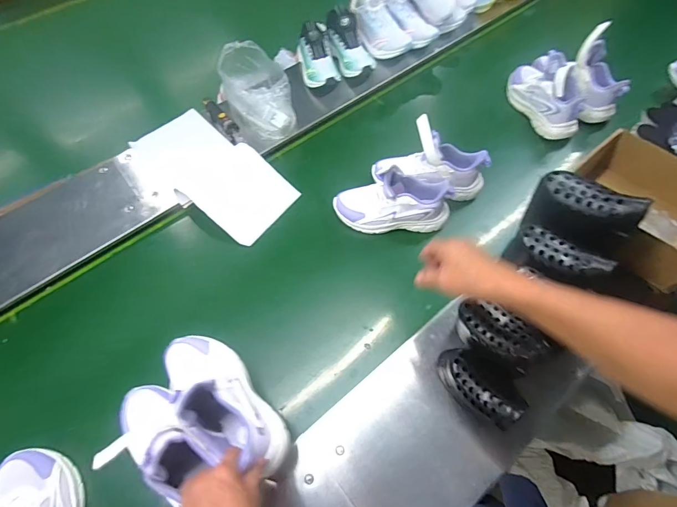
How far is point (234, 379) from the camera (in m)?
0.475
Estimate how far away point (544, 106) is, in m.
0.875
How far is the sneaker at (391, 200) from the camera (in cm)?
76.0
